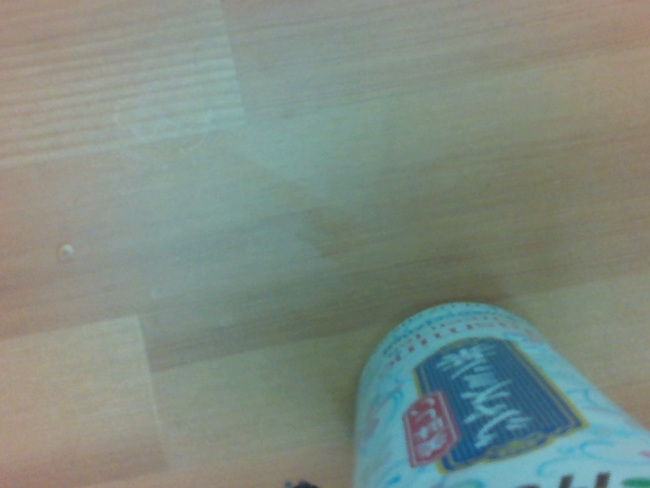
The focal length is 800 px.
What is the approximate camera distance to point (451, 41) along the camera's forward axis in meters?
0.21

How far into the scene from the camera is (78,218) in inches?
8.44

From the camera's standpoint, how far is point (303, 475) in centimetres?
21.9

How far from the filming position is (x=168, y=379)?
0.22 meters

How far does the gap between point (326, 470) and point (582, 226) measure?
0.10 metres

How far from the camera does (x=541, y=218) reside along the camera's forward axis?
21.0 cm

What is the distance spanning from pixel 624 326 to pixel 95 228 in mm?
143

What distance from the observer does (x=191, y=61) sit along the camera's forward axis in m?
0.21

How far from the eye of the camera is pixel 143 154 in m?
0.21

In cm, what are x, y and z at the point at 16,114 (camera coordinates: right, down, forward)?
(-8.0, -3.4, 21.2)

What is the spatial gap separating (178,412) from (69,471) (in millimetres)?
33

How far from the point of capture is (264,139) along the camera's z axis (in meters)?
0.21

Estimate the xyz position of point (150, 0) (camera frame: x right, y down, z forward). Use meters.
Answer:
(-0.045, -0.063, 0.209)

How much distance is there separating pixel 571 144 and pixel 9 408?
0.540 feet

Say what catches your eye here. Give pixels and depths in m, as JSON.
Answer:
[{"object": "worktop", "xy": [328, 164], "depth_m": 0.211}]
